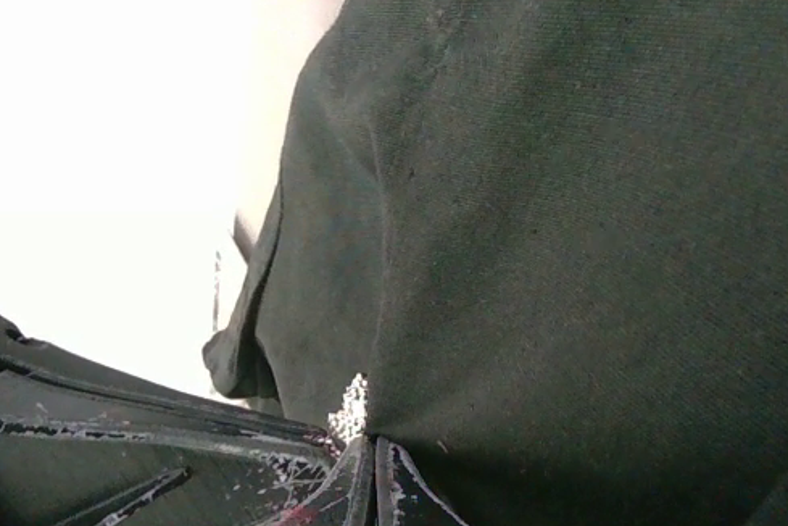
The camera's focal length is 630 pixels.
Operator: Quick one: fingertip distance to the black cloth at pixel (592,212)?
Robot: Approximately 3.2 in.
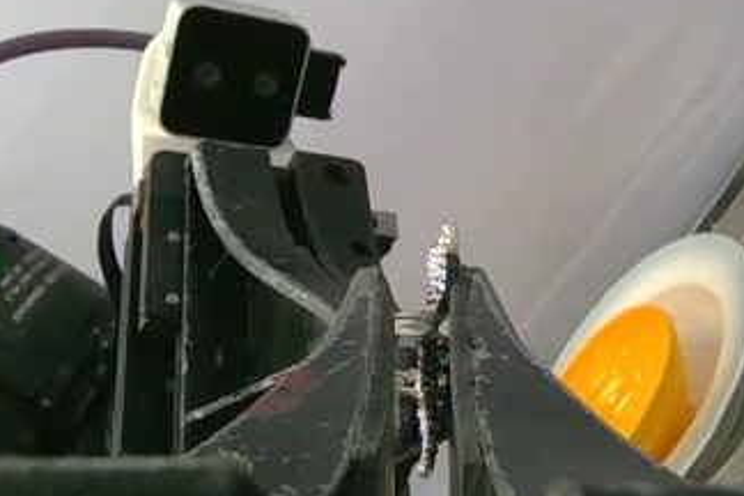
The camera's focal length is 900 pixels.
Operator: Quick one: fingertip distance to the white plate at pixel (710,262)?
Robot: Approximately 16.6 in.
